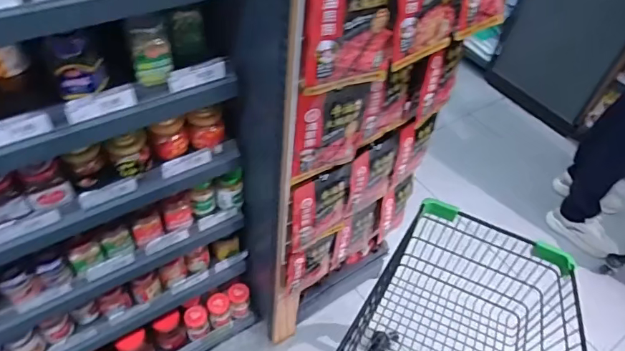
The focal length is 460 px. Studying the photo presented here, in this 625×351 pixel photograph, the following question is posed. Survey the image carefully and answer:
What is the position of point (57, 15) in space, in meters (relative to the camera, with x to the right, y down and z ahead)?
(-0.341, -0.215, 0.613)

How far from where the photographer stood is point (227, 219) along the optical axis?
43.64 inches

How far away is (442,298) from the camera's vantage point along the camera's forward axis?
117.6 cm

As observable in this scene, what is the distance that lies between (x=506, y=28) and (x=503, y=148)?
1.968 feet

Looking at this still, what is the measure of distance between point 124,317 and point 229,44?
0.729 metres

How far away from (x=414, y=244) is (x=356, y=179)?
247 millimetres

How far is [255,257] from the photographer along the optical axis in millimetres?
1282

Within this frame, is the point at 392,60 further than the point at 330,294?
No

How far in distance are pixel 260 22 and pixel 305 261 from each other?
23.67 inches

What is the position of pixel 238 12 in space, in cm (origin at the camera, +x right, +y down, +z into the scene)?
(-12.9, -28.6, 80.0)

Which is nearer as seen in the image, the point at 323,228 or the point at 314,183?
the point at 314,183

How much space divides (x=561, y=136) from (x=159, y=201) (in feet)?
6.370

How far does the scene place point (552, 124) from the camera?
224.9cm

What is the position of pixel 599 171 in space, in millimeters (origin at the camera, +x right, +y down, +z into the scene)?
(1089, -16, 1725)

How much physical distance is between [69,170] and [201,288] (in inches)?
21.87

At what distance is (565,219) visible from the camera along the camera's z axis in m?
1.804

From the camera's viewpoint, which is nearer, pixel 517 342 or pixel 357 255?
pixel 517 342

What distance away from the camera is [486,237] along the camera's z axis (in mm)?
1044

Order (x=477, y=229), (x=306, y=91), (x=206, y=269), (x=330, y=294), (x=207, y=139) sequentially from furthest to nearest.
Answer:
(x=330, y=294), (x=206, y=269), (x=477, y=229), (x=207, y=139), (x=306, y=91)

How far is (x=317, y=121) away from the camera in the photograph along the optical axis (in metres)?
0.815

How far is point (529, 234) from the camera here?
6.452 ft

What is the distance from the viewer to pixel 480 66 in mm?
2483

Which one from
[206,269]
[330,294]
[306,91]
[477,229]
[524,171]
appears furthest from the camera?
[524,171]
